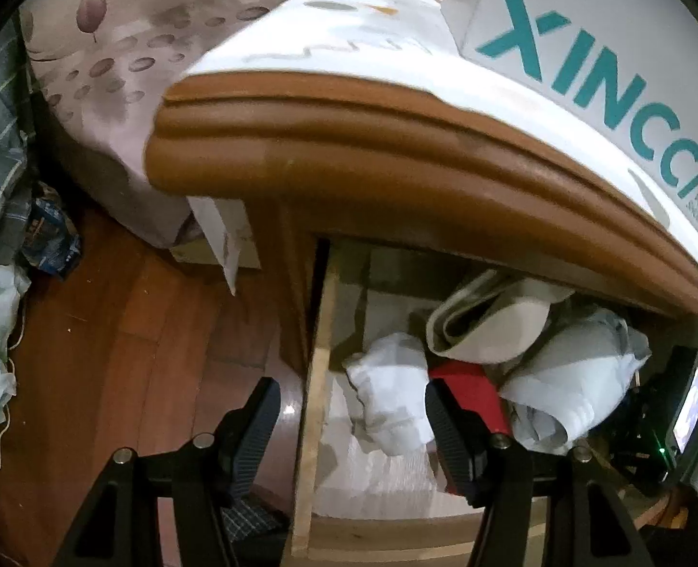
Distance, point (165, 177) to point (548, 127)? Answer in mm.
About 115mm, straight-line.
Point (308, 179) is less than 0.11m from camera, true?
yes
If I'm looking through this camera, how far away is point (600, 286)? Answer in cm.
Close to 15.0cm.
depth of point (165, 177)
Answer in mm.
It's 70mm away.
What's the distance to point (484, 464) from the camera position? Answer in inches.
Maybe 2.5in.
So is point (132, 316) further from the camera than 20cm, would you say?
yes
